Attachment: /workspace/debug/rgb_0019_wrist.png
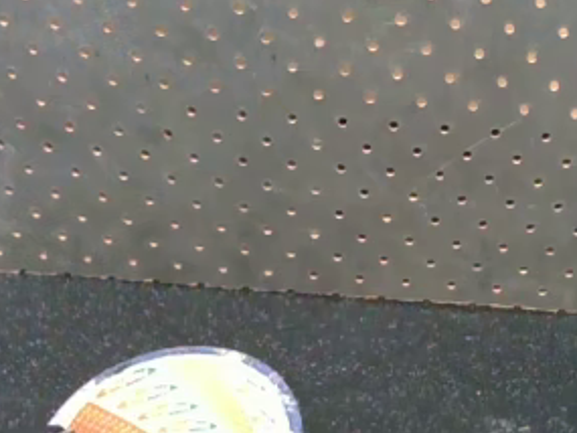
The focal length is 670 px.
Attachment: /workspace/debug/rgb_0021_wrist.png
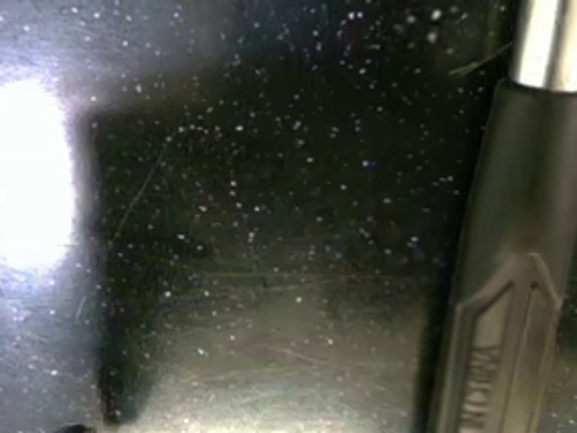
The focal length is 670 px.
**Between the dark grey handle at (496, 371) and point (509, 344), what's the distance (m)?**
0.005 metres

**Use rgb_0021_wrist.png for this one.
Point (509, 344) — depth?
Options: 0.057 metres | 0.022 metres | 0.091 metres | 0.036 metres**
0.091 metres

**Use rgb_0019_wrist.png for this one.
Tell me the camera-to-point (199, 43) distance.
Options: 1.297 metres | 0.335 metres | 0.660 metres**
0.335 metres

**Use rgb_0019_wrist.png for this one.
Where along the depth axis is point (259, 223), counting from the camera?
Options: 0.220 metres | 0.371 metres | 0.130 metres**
0.371 metres

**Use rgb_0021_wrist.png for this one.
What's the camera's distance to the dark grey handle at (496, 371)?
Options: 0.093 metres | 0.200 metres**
0.093 metres

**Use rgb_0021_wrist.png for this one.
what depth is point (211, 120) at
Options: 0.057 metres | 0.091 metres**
0.091 metres

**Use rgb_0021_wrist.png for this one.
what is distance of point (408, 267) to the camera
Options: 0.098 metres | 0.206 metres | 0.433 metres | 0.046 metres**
0.098 metres

